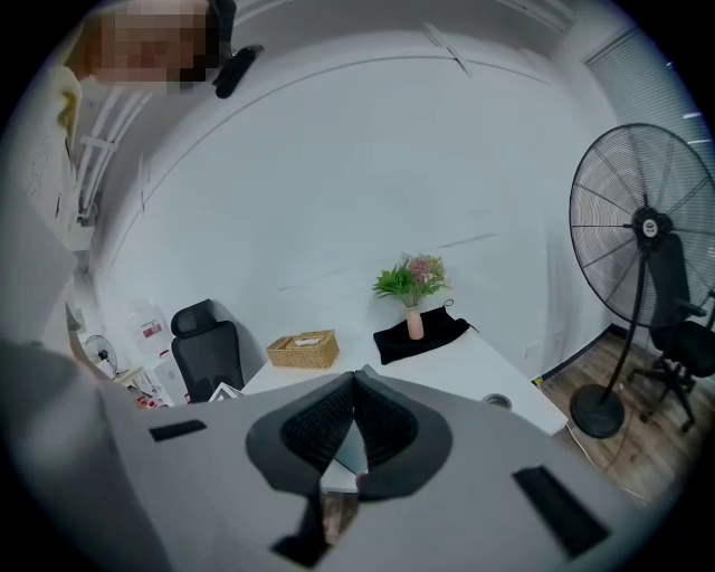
What depth would a depth sensor at the camera report for the spot at pixel (x=446, y=148), in inches? Roughly is fine. 21 inches.
what is distance of the spot at pixel (x=441, y=172) to the camera
(in inches) Roughly is fine. 23 inches.
At what distance from the camera does the spot at pixel (x=458, y=222) appear, in inches? Roughly is fine. 24 inches.
does the spot at pixel (x=246, y=342) sit further than 70 inches away from the lens No.
What depth does the camera see the spot at pixel (x=460, y=301) at, in inches? Roughly is fine. 26 inches.
